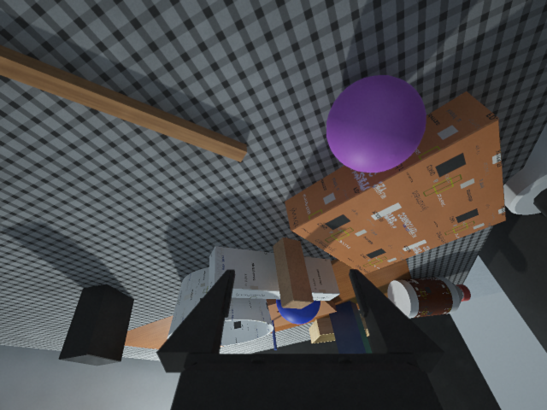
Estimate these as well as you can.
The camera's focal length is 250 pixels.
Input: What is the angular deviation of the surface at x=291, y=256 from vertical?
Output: 0°.
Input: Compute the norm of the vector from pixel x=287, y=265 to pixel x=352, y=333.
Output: 32.7 cm.
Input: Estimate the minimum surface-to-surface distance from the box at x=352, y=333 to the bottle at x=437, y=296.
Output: 7.5 cm.
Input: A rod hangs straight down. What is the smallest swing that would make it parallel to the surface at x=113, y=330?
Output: 0°.
